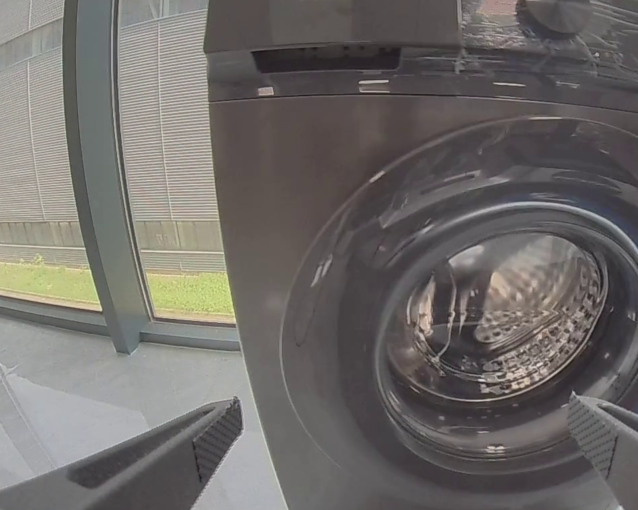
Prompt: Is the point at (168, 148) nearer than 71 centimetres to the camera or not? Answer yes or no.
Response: No.

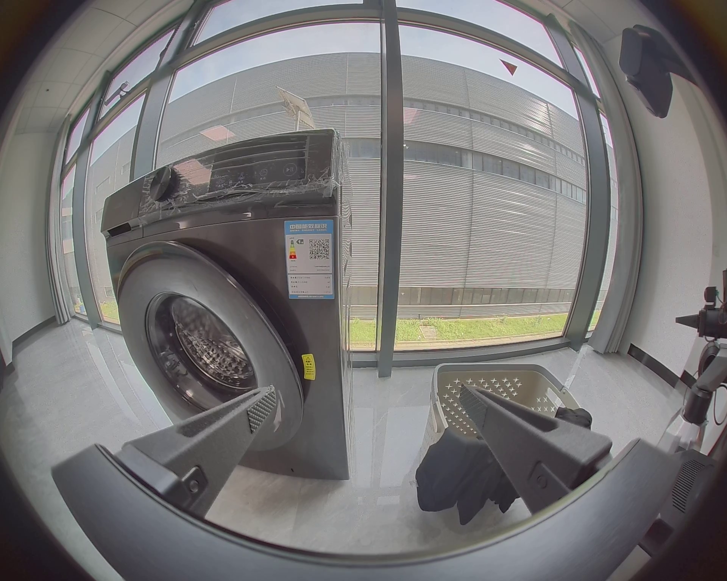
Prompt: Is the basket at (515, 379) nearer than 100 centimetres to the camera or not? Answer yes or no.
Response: Yes.

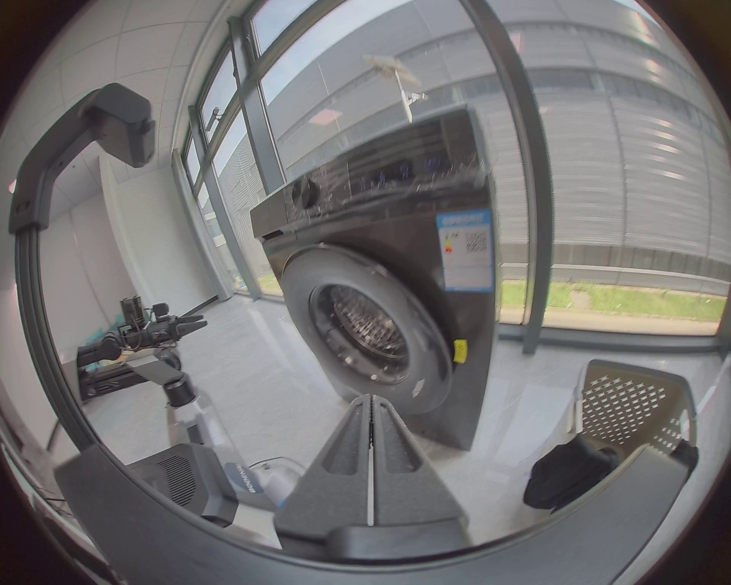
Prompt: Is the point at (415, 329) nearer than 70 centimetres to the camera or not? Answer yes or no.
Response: Yes.

